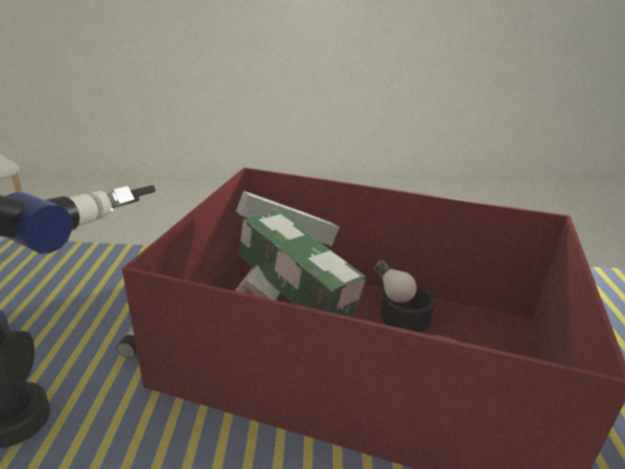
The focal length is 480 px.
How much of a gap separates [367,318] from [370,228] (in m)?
0.174

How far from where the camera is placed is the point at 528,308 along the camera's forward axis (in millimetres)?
921

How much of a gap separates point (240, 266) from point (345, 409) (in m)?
0.474

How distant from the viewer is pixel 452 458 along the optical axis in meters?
0.610

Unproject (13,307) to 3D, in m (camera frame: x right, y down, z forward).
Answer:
(-0.567, 0.138, 0.889)

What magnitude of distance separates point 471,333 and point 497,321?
70 millimetres

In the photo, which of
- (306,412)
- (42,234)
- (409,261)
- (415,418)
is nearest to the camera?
(415,418)

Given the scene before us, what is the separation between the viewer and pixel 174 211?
108.13 inches

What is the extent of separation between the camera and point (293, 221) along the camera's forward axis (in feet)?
2.717

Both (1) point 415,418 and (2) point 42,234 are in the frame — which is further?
(2) point 42,234

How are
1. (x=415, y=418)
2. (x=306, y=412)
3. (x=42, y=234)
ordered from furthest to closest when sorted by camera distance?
(x=42, y=234)
(x=306, y=412)
(x=415, y=418)

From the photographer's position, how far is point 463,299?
3.125 ft

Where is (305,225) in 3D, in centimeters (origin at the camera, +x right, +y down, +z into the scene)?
(-1.3, -1.6, 83.8)

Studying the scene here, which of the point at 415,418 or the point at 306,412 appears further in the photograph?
the point at 306,412

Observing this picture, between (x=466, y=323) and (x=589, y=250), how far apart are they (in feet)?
6.568

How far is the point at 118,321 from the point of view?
86.8 centimetres

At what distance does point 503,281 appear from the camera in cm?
91.1

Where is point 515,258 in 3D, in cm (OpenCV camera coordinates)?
(36.7, 4.3, 88.3)

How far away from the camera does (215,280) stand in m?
0.913

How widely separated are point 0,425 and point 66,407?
9.0 cm

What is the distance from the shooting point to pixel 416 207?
893 mm

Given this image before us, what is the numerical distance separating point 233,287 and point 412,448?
485 millimetres
